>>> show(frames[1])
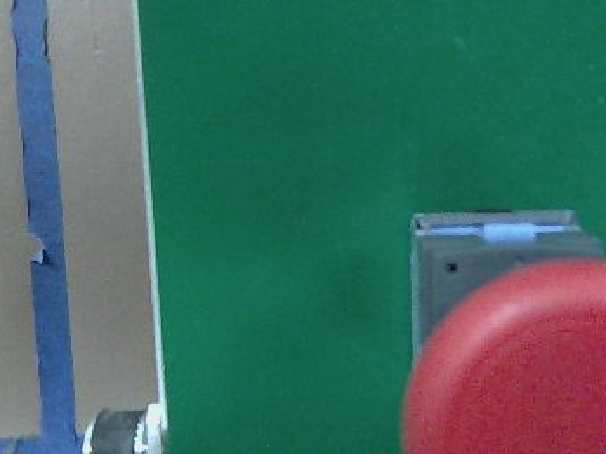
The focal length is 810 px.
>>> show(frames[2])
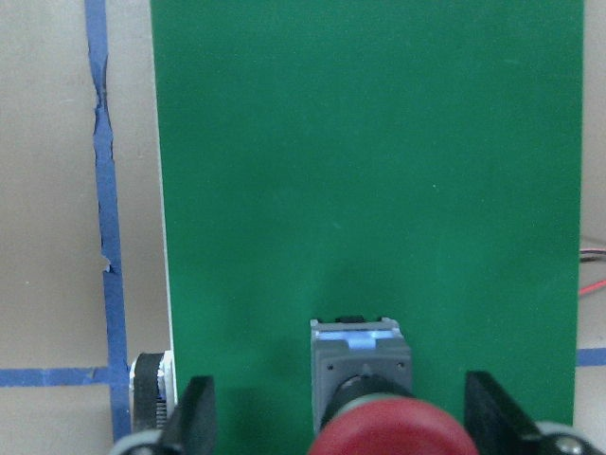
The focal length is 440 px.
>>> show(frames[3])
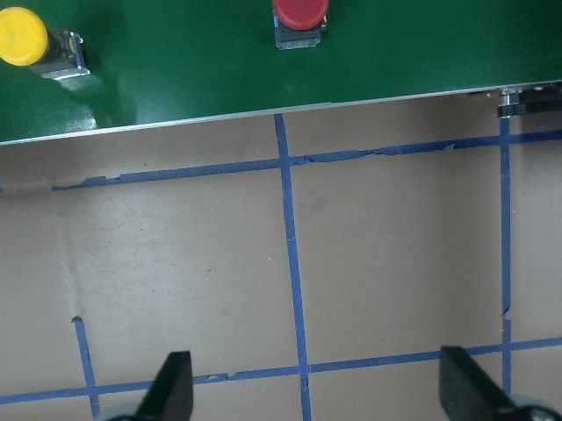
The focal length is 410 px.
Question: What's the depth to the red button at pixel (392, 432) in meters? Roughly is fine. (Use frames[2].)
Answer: 0.11 meters.

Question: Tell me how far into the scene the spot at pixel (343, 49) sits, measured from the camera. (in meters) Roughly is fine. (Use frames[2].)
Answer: 0.15 meters.

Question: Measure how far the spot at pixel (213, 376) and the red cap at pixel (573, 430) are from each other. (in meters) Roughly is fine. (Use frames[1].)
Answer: 0.08 meters.

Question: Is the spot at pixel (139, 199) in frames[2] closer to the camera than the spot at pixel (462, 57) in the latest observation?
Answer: Yep.

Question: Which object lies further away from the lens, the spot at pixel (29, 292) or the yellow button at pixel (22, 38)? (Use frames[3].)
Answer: The spot at pixel (29, 292).

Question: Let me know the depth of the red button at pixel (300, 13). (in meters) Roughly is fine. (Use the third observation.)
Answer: 0.31 meters.

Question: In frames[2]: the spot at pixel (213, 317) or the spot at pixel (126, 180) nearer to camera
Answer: The spot at pixel (213, 317).

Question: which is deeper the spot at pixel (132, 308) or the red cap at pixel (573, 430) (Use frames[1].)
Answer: The spot at pixel (132, 308).

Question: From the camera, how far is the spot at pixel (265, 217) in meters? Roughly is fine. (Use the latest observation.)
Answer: 0.44 meters.

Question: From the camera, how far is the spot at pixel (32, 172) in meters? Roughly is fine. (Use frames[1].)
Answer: 0.24 meters.

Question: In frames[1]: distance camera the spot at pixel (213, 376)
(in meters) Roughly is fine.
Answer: 0.16 meters.

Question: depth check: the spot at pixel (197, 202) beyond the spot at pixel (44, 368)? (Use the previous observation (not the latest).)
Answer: Nope.

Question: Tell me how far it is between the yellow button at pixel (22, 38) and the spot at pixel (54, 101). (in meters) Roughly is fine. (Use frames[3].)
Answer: 0.07 meters.

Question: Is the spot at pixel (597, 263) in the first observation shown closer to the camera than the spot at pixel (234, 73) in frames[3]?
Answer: Yep.

